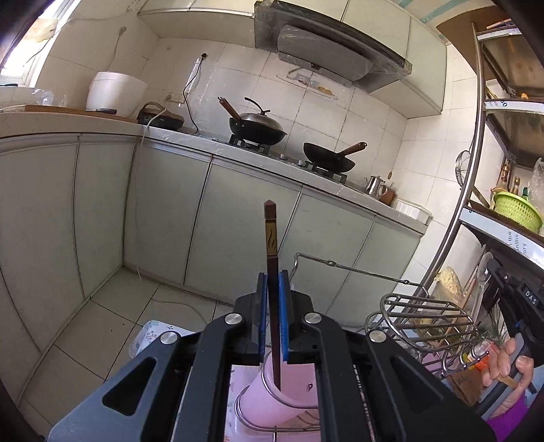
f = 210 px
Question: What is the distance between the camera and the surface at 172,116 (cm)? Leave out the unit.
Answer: 92.6

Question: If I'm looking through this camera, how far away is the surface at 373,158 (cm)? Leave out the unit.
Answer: 137.1

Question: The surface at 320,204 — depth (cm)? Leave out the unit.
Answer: 87.9

